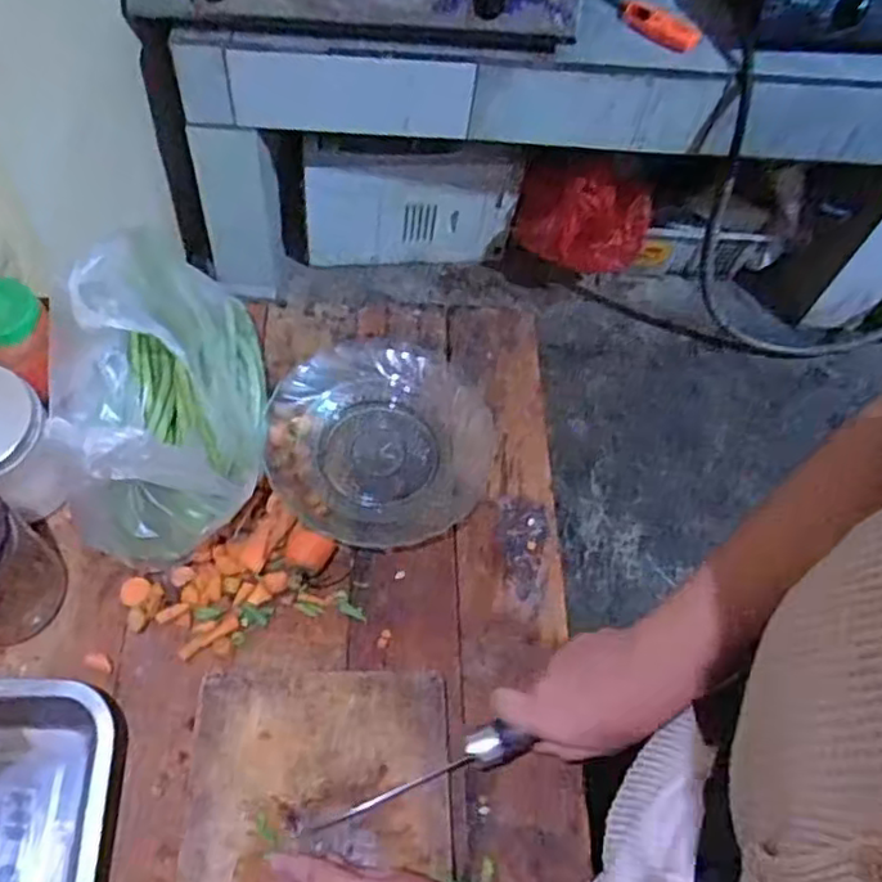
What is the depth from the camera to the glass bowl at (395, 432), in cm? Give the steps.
Opposite edges: (265, 443), (496, 443)
Real size across the view ≈ 19.6 cm
Apparent size = 496 − 265 = 231 px
Focal length ≈ 770 px
Depth = focal length × real size ÷ apparent size = 770 × 19.6 ÷ 231 = 65.3 cm
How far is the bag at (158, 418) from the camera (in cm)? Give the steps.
Opposite edges: (156, 236), (142, 567)
Real size across the view ≈ 26.2 cm
Apparent size = √((156 − 142)² + (567 − 236)²) = 331 px
Depth = focal length × real size ÷ apparent size = 770 × 26.2 ÷ 331 = 60.9 cm
